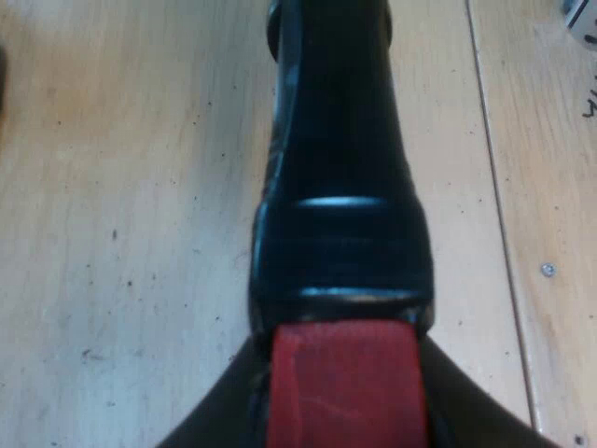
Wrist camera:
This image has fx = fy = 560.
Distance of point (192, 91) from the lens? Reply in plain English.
The estimated depth of point (192, 91) from the camera is 285 millimetres.
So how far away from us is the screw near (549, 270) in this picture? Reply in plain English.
The scene depth at the screw near (549, 270) is 251 millimetres.
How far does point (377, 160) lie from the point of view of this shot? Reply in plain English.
Judging by eye, point (377, 160) is 100 millimetres from the camera.
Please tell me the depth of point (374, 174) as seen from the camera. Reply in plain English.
In this image, the depth of point (374, 174) is roughly 98 millimetres.
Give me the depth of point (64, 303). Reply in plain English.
Point (64, 303) has a depth from the camera of 247 millimetres.
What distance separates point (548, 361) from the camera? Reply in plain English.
The distance between the camera and point (548, 361) comes out to 237 millimetres.
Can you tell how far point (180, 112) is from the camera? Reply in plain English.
Looking through the camera, point (180, 112) is about 281 millimetres away.
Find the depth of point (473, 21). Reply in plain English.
From the viewpoint of this photo, point (473, 21) is 298 millimetres away.
